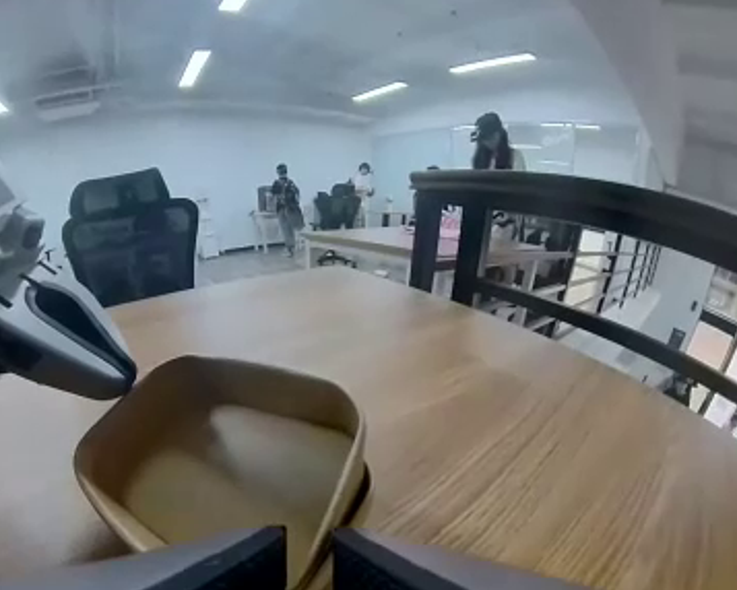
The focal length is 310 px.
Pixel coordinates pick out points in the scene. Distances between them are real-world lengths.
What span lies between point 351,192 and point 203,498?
4.534 metres

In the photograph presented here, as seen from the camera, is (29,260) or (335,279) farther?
(335,279)

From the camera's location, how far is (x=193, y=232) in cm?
104.0

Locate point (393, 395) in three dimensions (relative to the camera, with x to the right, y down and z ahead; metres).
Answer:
(0.028, 0.103, 0.318)

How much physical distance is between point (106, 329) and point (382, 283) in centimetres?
62.0

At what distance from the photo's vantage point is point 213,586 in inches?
1.81

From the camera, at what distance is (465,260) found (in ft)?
2.440

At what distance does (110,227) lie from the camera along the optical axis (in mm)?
883

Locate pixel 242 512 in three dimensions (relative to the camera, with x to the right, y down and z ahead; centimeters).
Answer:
(-6.1, 10.7, 12.1)

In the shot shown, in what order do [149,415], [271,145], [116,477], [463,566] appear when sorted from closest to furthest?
[463,566] → [116,477] → [149,415] → [271,145]

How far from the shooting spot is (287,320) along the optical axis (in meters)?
0.503

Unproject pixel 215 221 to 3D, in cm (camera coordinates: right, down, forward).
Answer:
(-255.5, -136.5, 507.2)

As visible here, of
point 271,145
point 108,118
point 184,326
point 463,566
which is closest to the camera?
point 463,566

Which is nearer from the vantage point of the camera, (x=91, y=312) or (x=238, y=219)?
(x=91, y=312)

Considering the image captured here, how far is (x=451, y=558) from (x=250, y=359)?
1.147 feet

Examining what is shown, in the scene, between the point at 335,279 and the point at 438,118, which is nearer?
the point at 335,279

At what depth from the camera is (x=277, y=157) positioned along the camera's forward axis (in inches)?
212.16

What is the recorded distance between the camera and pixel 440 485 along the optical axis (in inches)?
8.08

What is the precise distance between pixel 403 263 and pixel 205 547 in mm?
1305

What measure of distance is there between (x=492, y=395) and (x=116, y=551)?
37.3 cm

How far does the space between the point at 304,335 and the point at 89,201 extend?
1011 millimetres

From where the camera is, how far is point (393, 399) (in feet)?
1.020

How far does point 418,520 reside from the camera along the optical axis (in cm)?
17.4
